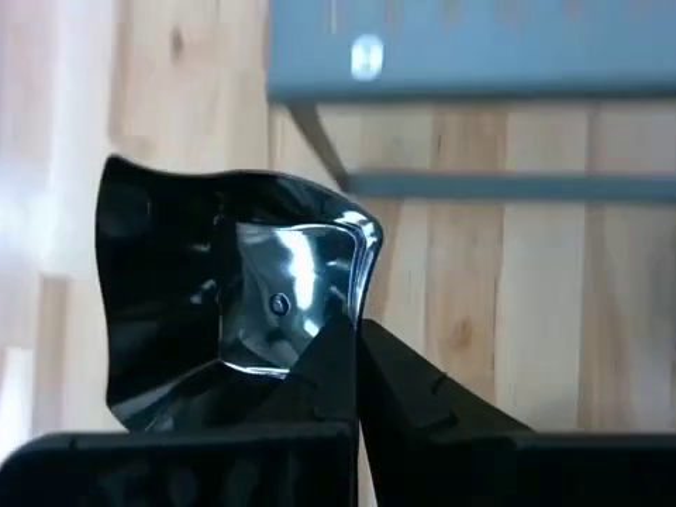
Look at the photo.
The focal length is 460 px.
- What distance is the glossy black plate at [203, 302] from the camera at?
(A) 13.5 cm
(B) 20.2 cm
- A
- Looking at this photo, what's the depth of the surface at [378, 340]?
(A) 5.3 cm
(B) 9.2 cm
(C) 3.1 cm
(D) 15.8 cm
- B
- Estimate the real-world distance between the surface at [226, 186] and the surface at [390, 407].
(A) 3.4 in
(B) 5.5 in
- A
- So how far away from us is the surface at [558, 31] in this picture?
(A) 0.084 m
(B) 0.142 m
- B
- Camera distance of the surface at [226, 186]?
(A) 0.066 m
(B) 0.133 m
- B
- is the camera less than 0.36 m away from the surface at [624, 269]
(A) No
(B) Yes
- B
